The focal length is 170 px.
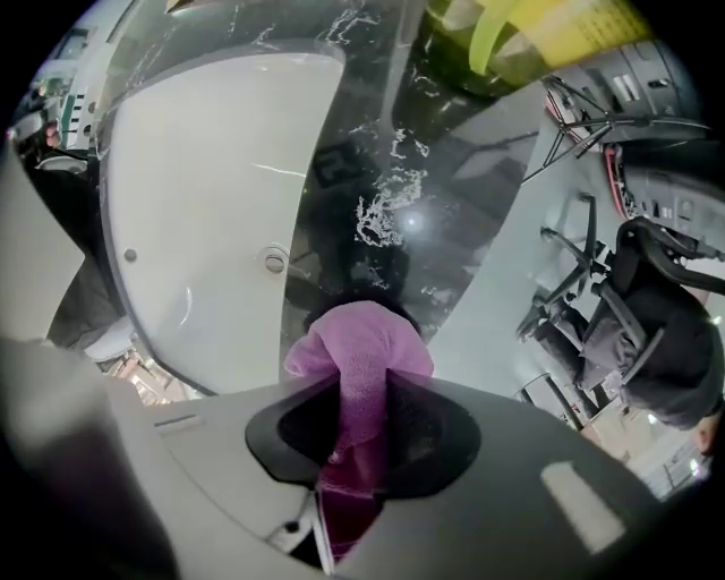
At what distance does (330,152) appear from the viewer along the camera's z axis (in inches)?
2.76

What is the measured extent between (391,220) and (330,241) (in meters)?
0.036

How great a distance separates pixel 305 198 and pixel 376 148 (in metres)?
0.043

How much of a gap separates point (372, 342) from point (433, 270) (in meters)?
0.060

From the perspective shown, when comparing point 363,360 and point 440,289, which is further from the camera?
point 440,289

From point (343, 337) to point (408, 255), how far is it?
2.49 inches

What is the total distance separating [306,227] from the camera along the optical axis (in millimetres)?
88

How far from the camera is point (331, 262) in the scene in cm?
11.0

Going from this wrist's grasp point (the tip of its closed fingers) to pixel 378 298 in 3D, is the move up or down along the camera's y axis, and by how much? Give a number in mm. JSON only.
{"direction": "up", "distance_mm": 45}

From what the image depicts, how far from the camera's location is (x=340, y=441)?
0.080m

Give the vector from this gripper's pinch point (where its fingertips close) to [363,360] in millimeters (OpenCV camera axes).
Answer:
(6, -13, -19)

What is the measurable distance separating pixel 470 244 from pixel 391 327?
6.7 centimetres

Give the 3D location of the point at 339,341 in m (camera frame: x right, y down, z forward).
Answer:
(-0.015, 0.032, 0.095)

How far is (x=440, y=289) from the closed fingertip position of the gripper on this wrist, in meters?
0.077

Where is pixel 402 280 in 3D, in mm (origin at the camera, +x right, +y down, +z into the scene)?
(24, -4, 109)

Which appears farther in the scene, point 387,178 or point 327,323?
point 327,323

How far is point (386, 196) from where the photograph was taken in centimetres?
7.7

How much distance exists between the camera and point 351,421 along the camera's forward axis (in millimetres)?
82

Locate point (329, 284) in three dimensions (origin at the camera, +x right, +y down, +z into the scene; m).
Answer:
(-0.024, -0.001, 0.114)

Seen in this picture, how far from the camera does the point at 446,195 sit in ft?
0.240

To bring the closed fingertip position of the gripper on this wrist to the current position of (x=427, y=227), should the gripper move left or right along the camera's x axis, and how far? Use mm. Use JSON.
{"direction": "right", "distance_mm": 39}

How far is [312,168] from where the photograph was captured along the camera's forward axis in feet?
0.243

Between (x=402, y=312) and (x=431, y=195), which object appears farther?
(x=402, y=312)

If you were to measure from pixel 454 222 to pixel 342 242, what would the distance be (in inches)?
2.51

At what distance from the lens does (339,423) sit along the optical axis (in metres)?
0.083
